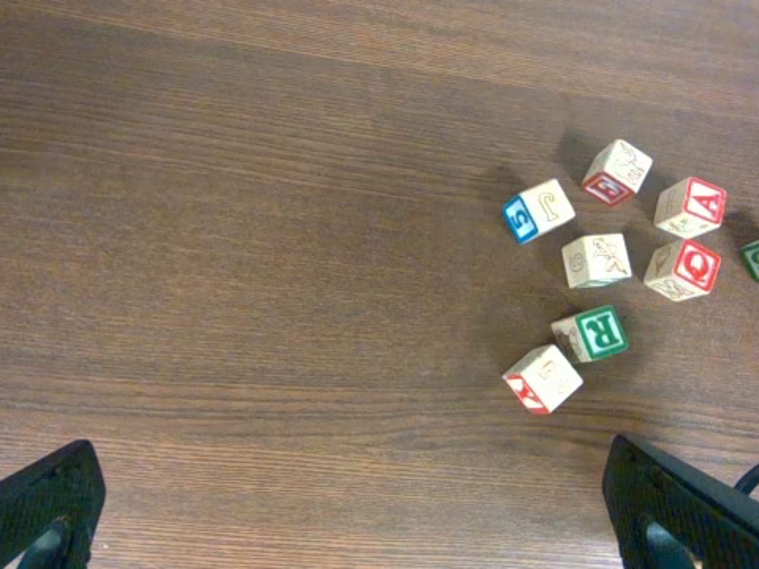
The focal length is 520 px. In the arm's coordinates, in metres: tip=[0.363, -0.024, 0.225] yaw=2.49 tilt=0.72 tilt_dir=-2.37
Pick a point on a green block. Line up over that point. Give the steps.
Green block: at (600, 324)
Going straight down, the gripper lands at: (308, 431)
Error right in the image ≈ 0.184 m
Error up in the image ≈ 0.067 m
Image right, in the arm's axes = (cos(yaw), sin(yaw)) = (cos(2.49), sin(2.49)) = (-0.795, 0.606)
Image up, in the arm's axes = (-sin(yaw), cos(yaw)) = (-0.606, -0.795)
Move = error right × image right + error up × image up = 0.184 × (-0.795, 0.606) + 0.067 × (-0.606, -0.795) = (-0.187, 0.058) m
Goal = tip + move = (0.363, -0.024) + (-0.187, 0.058) = (0.176, 0.034) m
Distance to move = √((-0.187)² + 0.058²) = 0.196 m
Lined up before the move (within 0.02 m)? 0.196 ≥ 0.02, so no
